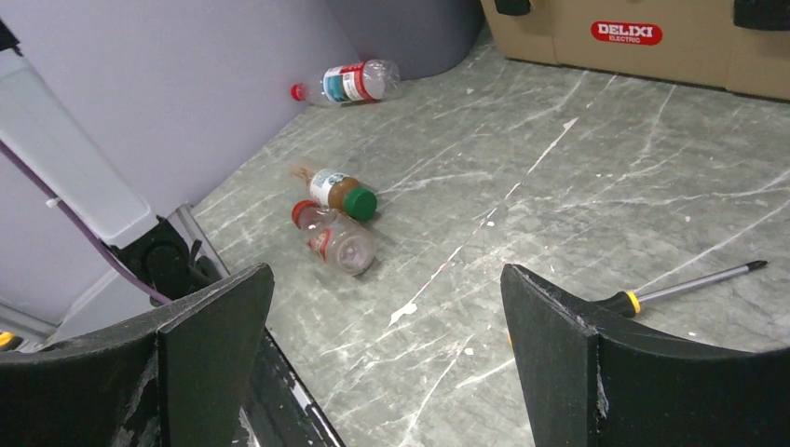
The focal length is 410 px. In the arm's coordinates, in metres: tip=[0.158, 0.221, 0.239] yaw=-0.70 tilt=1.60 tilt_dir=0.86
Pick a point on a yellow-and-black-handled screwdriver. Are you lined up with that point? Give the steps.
Yellow-and-black-handled screwdriver: pixel (623, 303)
Spot straight below the gripper: (521, 431)
Offset right in the image ≈ 0.100 m
Offset up in the image ≈ 0.077 m
Image right, in the arm's axes = (cos(yaw), sin(yaw)) = (cos(-0.70), sin(-0.70)) = (0.765, -0.644)
Image up, in the arm's axes = (-sin(yaw), cos(yaw)) = (0.644, 0.765)
Move = offset right × image right + offset up × image up = 0.100 × (0.765, -0.644) + 0.077 × (0.644, 0.765) = (0.126, -0.005) m
Target = tip + move = (0.158, 0.221) + (0.126, -0.005) = (0.284, 0.216) m
Length of the move = √(0.126² + (-0.005)²) = 0.126 m
Lined up (within 0.02 m)? 0.126 ≥ 0.02, so no
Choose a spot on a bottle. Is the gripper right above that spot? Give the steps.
Bottle: pixel (341, 242)
Spot straight below the gripper: (521, 431)
Offset right in the image ≈ -0.143 m
Offset up in the image ≈ 0.187 m
Image right, in the arm's axes = (cos(yaw), sin(yaw)) = (cos(-0.70), sin(-0.70)) = (0.765, -0.644)
Image up, in the arm's axes = (-sin(yaw), cos(yaw)) = (0.644, 0.765)
Move = offset right × image right + offset up × image up = -0.143 × (0.765, -0.644) + 0.187 × (0.644, 0.765) = (0.011, 0.235) m
Target = tip + move = (0.158, 0.221) + (0.011, 0.235) = (0.169, 0.456) m
Length of the move = √(0.011² + 0.235²) = 0.235 m
Lined up (within 0.02 m)? 0.235 ≥ 0.02, so no
